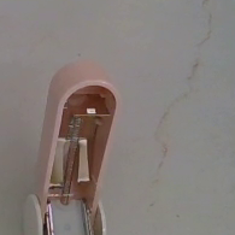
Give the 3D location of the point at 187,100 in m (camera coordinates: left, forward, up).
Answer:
(-0.036, 0.265, 0.009)

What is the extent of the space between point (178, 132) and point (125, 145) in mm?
31

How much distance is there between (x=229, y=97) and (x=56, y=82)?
0.14 meters

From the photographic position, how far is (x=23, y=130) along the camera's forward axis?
22.0cm

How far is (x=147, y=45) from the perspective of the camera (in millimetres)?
277

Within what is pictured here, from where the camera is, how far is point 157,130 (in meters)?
0.25

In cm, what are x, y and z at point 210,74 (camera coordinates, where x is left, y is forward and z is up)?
(-5.1, 28.1, 2.5)

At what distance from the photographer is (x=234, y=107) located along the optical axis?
0.27 metres

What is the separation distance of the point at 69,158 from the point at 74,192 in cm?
1.6

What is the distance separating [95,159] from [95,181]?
1.0 centimetres

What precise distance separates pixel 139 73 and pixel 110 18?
0.131ft

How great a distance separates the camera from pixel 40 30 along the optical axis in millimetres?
257

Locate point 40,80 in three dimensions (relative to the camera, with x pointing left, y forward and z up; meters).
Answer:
(0.039, 0.239, 0.019)

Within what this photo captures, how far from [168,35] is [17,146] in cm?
12.1

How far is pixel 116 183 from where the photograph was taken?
22.2cm

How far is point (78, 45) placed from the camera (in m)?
0.26

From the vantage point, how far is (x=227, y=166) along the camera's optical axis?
24.9cm

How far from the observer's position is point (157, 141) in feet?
0.80
